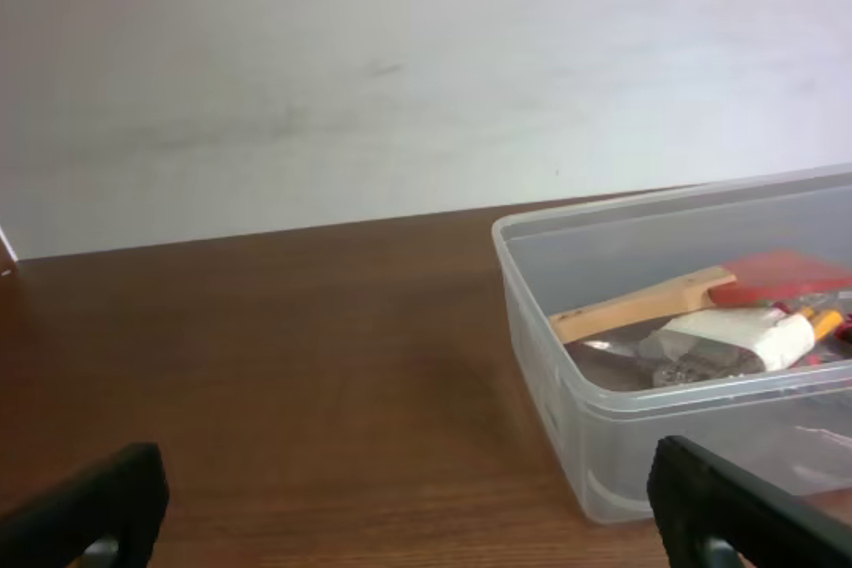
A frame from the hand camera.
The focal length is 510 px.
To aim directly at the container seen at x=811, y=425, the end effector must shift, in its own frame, down.
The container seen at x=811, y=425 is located 0.214 meters from the end effector's fingertips.
